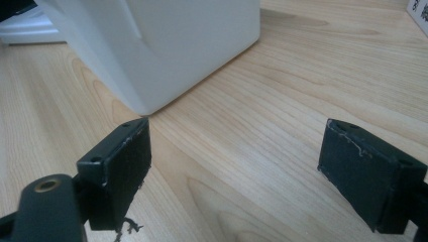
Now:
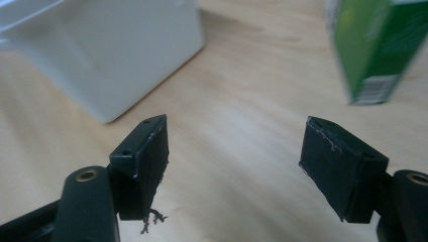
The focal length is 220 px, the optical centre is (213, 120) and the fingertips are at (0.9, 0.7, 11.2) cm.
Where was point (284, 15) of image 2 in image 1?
[352, 9]
